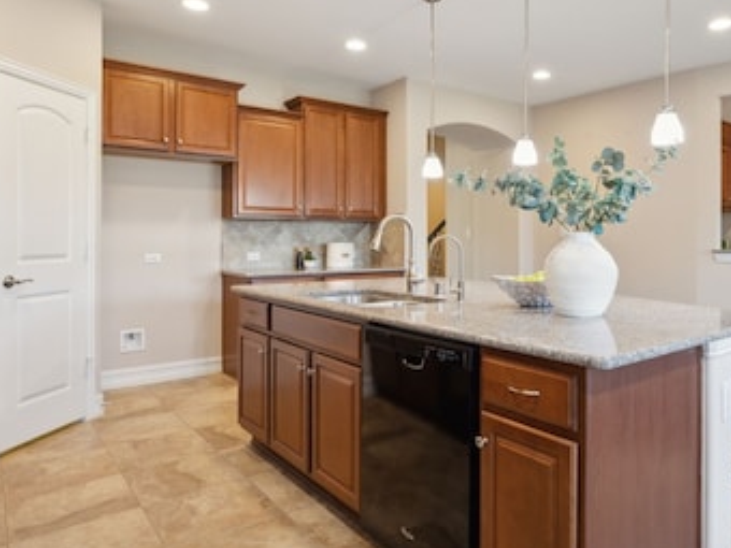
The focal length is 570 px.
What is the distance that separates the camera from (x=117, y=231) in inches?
185

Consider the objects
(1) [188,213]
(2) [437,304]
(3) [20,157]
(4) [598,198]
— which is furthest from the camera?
(1) [188,213]

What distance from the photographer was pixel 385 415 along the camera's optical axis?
2.07 metres

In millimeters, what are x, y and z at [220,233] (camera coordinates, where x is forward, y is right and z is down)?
(5084, -1158, -354)

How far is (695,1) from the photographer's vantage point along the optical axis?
3.24 metres

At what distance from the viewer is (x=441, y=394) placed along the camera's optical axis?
179 centimetres

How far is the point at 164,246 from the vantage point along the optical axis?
191 inches

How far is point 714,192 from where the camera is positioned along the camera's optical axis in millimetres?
4514

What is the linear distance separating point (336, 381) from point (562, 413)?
114 centimetres

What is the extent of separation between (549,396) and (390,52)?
3.88 meters

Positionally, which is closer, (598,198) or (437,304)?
(598,198)

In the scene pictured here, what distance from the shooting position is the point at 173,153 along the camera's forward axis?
4506 mm

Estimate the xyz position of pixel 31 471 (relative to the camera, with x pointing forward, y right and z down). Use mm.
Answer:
(3209, -1591, 961)

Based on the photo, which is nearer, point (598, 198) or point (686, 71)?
point (598, 198)

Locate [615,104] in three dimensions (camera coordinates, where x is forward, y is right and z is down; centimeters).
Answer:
(530, 251, -169)

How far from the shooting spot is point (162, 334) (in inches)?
193

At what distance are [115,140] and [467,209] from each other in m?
4.32

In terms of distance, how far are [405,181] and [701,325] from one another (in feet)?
12.4

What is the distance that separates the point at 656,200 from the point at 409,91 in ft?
8.31

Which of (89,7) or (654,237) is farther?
(654,237)

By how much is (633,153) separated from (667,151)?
367 cm

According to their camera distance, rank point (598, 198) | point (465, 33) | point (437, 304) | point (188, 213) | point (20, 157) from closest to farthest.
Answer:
point (598, 198) < point (437, 304) < point (20, 157) < point (465, 33) < point (188, 213)

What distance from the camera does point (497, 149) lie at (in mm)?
6652
